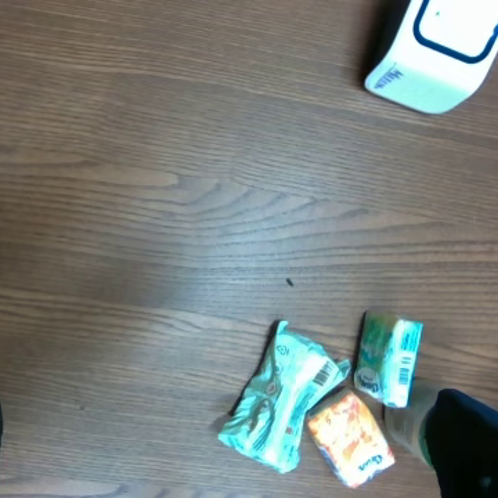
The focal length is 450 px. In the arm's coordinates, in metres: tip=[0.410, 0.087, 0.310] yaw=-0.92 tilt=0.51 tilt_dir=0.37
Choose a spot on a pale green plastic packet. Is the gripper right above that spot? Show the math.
Pale green plastic packet: at (298, 375)
Spot straight below the gripper: (155, 297)
Offset right in the picture ≈ 0.124 m
Offset up in the picture ≈ -0.067 m
Picture right, in the arm's axes = (cos(yaw), sin(yaw)) = (cos(-0.92), sin(-0.92)) = (0.606, -0.796)
Picture up, in the arm's axes = (-sin(yaw), cos(yaw)) = (0.796, 0.606)
Move = offset right * picture right + offset up * picture up = 0.124 * (0.606, -0.796) + (-0.067) * (0.796, 0.606) = (0.022, -0.139) m
New position = tip + move = (0.410, 0.087) + (0.022, -0.139) = (0.432, -0.052) m
Length of the move = sqrt(0.022^2 + (-0.139)^2) = 0.141 m
Lined up (within 0.02 m)? 0.141 >= 0.02, so no
